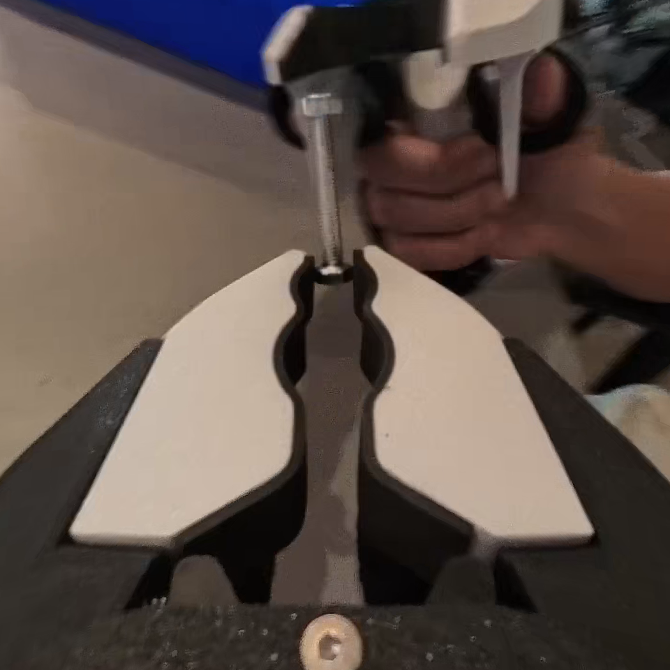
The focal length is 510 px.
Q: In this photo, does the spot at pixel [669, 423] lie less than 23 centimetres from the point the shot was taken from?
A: nope
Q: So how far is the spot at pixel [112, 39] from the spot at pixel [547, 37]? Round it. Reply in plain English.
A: The segment joining the spot at pixel [112, 39] and the spot at pixel [547, 37] has a length of 34 centimetres.
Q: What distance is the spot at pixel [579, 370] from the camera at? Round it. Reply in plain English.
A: The spot at pixel [579, 370] appears at a camera distance of 30 centimetres.
